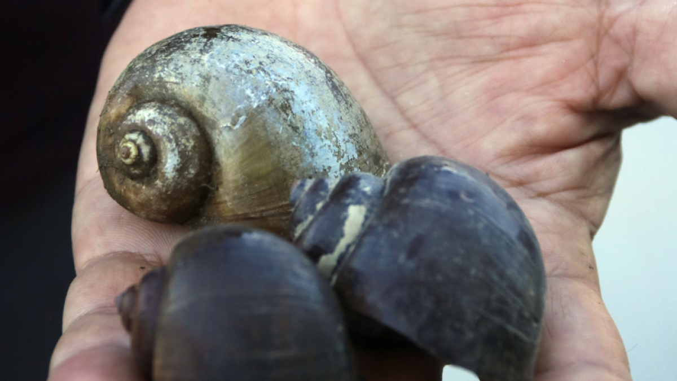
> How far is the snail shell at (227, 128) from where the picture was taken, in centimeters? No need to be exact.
14 cm
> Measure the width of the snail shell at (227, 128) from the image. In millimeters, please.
49 mm
